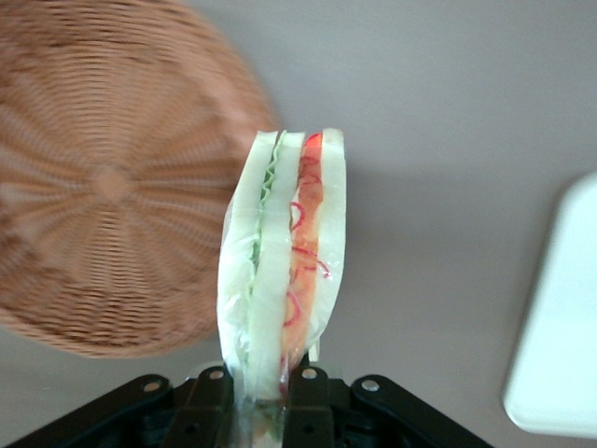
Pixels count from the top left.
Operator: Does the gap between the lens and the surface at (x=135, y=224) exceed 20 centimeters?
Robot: yep
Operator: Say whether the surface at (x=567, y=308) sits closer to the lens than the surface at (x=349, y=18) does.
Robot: nope
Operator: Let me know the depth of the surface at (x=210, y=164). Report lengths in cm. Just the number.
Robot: 30.0
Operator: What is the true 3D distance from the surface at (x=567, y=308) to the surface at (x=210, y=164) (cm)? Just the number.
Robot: 35.6
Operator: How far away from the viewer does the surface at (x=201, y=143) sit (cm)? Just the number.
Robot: 29.5
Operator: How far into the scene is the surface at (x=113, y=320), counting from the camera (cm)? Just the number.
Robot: 32.2
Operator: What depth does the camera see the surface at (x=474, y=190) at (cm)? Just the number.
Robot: 31.4
